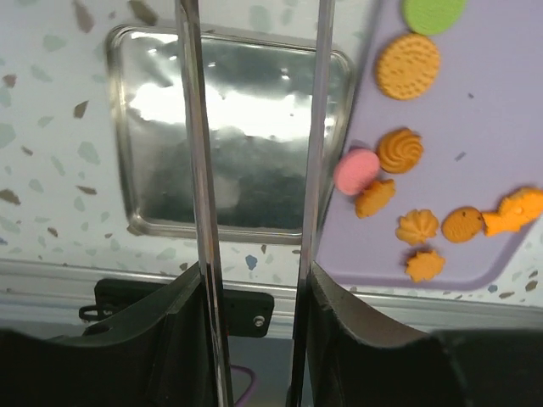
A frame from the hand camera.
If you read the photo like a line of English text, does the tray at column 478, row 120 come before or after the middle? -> after
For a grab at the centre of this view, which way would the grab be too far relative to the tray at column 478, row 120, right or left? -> left
